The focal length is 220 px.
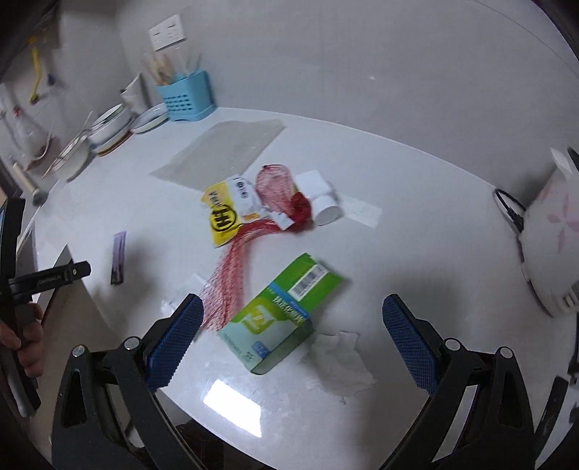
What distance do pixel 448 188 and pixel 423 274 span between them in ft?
0.586

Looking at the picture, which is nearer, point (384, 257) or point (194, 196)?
point (384, 257)

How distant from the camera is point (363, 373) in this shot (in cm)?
18.4

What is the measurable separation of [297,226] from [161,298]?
0.196 meters

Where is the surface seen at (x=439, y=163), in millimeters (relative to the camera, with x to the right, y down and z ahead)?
(269, -136, 339)

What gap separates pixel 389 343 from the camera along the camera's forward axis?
19.8 centimetres

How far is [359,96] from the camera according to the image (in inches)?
13.45

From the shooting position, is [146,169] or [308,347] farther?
[146,169]

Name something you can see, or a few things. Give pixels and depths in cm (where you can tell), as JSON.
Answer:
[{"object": "red net bag", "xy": [230, 277]}, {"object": "yellow packet", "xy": [224, 213], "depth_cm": 27.9}, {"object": "white floral appliance", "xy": [550, 238]}, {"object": "white roll", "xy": [323, 202], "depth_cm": 25.6}]

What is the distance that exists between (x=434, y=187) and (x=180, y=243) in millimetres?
400

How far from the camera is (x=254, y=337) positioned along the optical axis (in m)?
0.170

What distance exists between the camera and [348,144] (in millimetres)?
375

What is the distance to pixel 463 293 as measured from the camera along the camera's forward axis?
21.3cm

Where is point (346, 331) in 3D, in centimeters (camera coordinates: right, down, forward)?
(5.2, 9.8, 21.0)

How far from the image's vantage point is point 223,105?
514mm

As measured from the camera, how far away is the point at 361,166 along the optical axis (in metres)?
0.340

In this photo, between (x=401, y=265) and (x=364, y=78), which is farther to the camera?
(x=364, y=78)

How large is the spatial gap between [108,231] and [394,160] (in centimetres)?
54.4
